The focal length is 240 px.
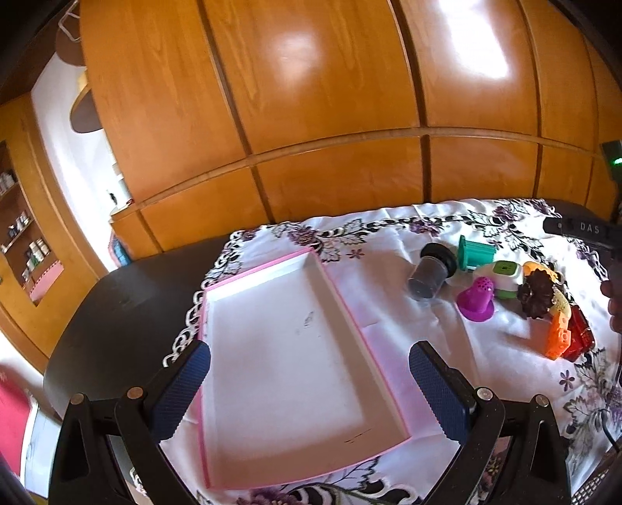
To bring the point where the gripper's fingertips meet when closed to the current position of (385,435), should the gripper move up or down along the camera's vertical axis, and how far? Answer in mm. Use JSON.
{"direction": "down", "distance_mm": 114}

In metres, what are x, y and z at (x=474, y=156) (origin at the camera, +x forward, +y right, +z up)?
(0.418, 0.391, 0.272)

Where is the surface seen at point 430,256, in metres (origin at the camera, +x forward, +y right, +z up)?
(0.284, 0.158, 0.020)

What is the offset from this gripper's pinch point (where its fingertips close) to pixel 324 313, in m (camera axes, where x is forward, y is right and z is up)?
(0.173, 0.020, -0.019)

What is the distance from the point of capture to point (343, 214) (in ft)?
1.815

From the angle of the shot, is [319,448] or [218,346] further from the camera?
[218,346]

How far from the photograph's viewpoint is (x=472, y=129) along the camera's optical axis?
14.90 inches

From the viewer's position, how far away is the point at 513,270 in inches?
8.84

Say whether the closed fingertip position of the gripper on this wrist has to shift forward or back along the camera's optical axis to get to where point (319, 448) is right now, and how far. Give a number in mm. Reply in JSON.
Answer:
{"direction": "forward", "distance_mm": 47}

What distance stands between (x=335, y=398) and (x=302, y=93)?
50.6 centimetres

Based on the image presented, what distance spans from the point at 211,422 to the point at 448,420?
9.63 inches

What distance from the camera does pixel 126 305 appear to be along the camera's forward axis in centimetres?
46.6

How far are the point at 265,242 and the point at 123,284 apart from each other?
48.5 cm

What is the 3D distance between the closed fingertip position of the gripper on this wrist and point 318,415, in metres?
0.131

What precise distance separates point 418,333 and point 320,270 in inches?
6.86

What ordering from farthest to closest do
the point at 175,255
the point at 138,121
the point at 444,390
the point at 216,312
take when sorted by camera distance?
the point at 175,255 → the point at 138,121 → the point at 216,312 → the point at 444,390

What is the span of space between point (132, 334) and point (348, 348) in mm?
423

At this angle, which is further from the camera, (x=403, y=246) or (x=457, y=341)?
(x=403, y=246)

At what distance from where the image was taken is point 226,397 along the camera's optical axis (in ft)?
0.783

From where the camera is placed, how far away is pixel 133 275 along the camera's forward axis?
22.86 inches

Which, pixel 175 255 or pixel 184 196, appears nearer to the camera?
pixel 184 196

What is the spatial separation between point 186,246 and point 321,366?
52.9 cm

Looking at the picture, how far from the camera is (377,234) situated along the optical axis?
41.6 cm

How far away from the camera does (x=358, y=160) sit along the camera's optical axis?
1.531ft

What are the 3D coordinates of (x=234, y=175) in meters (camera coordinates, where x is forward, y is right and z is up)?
(0.498, -0.171, 0.221)

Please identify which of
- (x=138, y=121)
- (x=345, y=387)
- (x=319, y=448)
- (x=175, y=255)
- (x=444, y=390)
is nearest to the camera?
(x=444, y=390)

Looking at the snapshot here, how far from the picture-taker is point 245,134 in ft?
1.433
